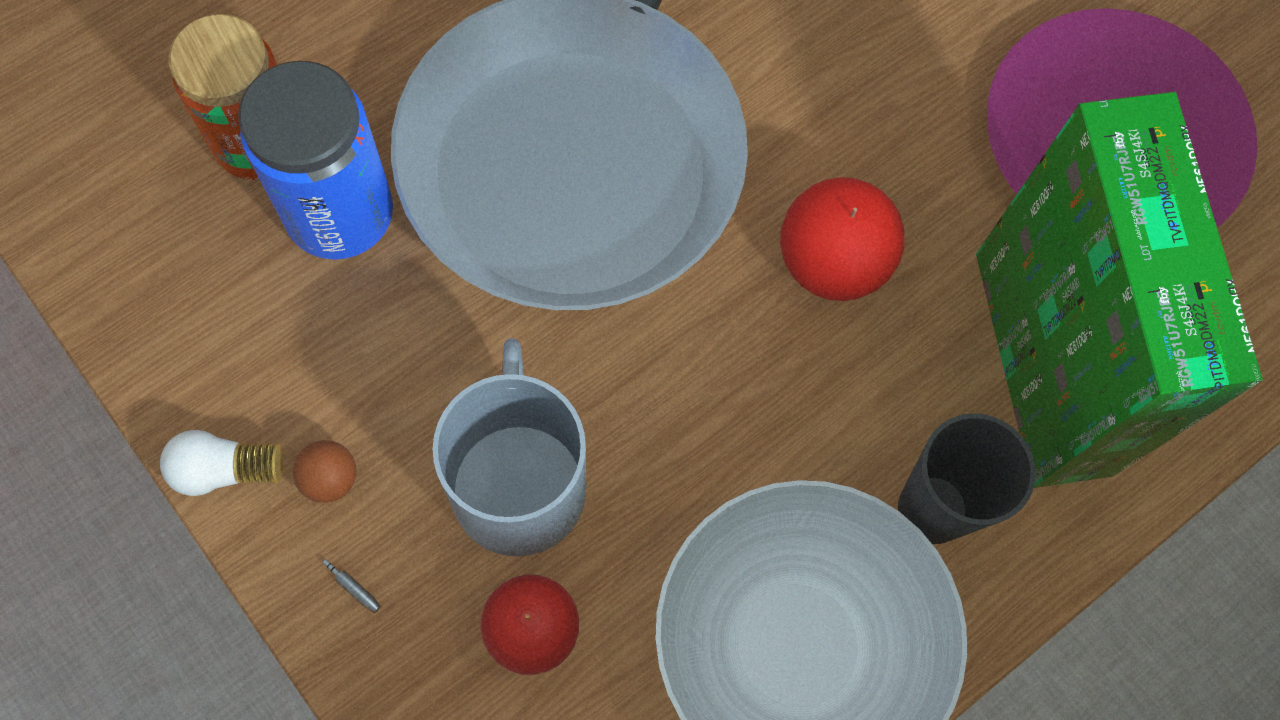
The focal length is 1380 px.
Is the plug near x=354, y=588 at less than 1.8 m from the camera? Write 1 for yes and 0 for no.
1

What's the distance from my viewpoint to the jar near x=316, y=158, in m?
0.812

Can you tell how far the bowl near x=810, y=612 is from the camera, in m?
0.880

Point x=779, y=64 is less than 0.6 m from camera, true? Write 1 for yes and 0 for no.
0

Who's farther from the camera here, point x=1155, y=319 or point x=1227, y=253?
point x=1227, y=253

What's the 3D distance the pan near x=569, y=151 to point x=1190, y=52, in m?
0.455

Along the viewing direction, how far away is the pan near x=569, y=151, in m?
0.975

